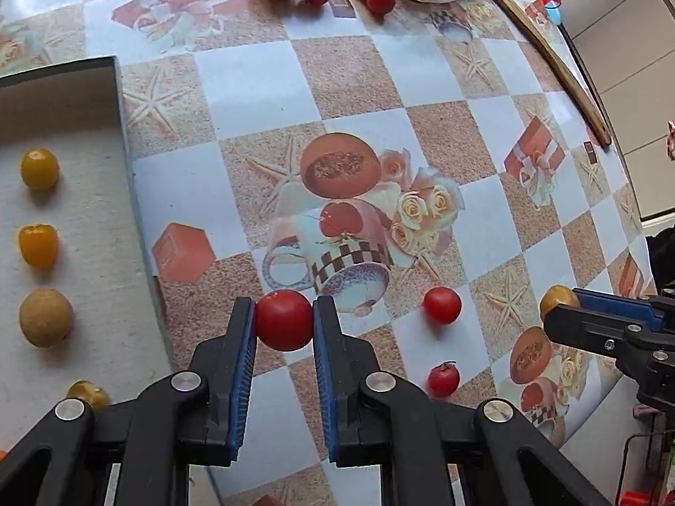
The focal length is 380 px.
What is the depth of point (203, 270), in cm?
19.0
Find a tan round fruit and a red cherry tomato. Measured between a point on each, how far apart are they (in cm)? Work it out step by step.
Tan round fruit: at (45, 310), depth: about 13.9 cm
Red cherry tomato: at (282, 316), depth: about 11.6 cm
Difference in the image plane: about 10.4 cm
Depth difference = 13.9 - 11.6 = 2.3 cm
Distance = sqrt(difference in the image plane^2 + depth difference^2) = sqrt(10.4^2 + 2.3^2) = 10.7 cm
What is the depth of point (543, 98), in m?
0.31
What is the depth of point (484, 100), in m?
0.28
